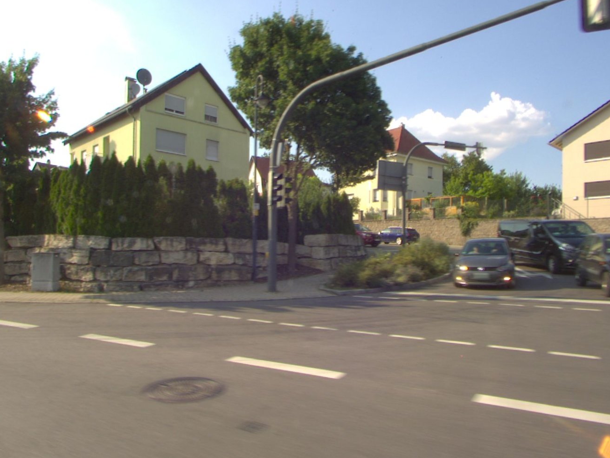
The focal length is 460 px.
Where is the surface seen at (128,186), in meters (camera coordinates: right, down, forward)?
(-5.84, -1.35, 14.77)

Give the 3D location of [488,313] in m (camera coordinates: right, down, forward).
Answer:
(3.78, 1.67, 9.69)

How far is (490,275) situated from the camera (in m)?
13.5

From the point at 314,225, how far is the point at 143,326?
12.4m

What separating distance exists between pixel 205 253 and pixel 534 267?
14.1 meters

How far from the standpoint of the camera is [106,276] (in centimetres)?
1388

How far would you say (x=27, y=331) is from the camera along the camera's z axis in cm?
763

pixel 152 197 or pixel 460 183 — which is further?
pixel 460 183

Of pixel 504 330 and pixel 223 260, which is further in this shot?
pixel 223 260

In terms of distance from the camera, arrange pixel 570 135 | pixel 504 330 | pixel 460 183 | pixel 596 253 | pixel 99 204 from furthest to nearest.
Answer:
pixel 460 183, pixel 570 135, pixel 99 204, pixel 596 253, pixel 504 330

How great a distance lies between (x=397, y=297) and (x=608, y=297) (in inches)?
196

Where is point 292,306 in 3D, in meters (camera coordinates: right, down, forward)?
(-0.32, 1.74, 10.70)

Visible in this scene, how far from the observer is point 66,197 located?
15.7 m

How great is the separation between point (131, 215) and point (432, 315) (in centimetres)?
992

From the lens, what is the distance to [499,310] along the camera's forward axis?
390 inches

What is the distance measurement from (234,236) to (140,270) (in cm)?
352

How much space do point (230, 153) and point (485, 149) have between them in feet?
58.8

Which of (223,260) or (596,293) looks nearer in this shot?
(596,293)

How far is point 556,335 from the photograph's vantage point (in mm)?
7466

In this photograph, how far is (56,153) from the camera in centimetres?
1557

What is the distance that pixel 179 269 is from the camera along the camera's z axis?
569 inches

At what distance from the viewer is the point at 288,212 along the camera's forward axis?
20.3 meters

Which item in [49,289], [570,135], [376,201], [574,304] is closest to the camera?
[574,304]
